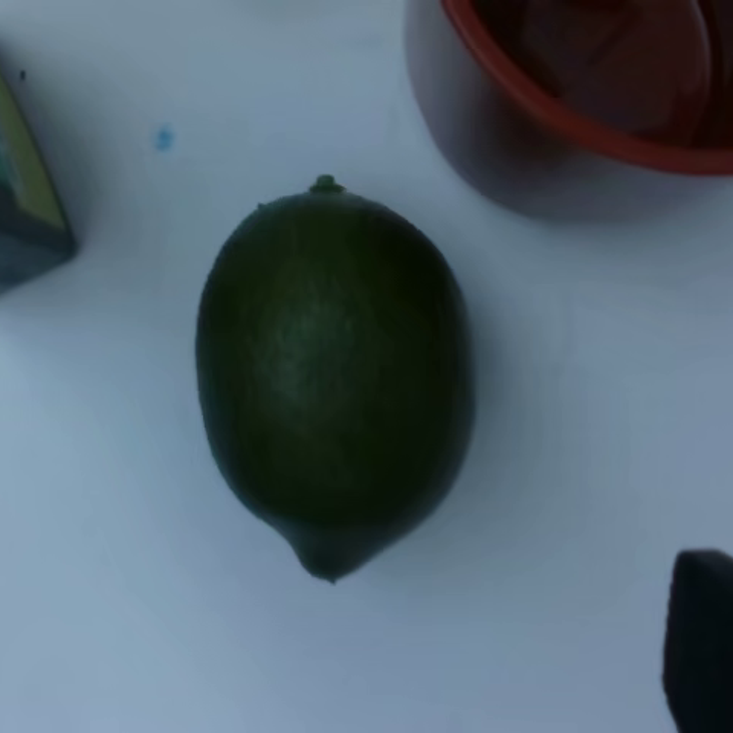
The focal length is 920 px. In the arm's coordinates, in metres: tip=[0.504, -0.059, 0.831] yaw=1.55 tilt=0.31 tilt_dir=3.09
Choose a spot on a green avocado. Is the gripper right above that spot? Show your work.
Green avocado: pixel (332, 376)
Going straight down, the gripper lands at: (305, 506)
Gap right in the image ≈ 0.004 m
Gap up in the image ≈ 0.025 m
Image right, in the arm's axes = (cos(yaw), sin(yaw)) = (cos(1.55), sin(1.55)) = (0.021, 1.000)
Image up, in the arm's axes = (-sin(yaw), cos(yaw)) = (-1.000, 0.021)
Move = gap right × image right + gap up × image up = 0.004 × (0.021, 1.000) + 0.025 × (-1.000, 0.021) = (-0.025, 0.005) m
Target = tip + move = (0.504, -0.059) + (-0.025, 0.005) = (0.479, -0.054) m
Distance to move = √((-0.025)² + 0.005²) = 0.025 m
Lined up (within 0.02 m)? 0.025 ≥ 0.02, so no
